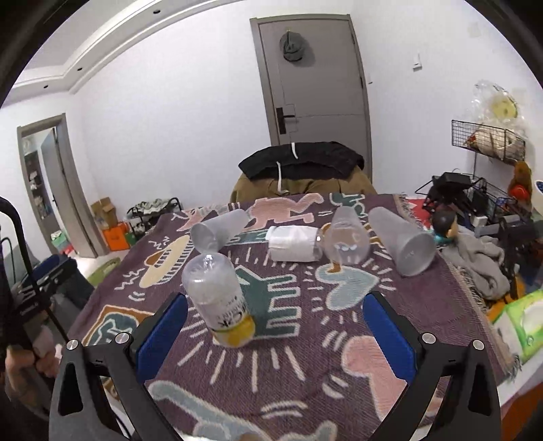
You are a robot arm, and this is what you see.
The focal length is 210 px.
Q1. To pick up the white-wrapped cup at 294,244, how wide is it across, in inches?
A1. approx. 3.7 inches

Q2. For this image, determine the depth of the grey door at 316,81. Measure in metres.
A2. approx. 1.382 metres

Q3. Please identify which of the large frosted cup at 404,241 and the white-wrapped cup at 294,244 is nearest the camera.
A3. the large frosted cup

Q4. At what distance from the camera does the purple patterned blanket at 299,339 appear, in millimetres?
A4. approx. 255 millimetres

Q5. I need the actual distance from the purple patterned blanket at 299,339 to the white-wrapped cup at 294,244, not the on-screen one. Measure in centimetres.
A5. approx. 17.2 centimetres

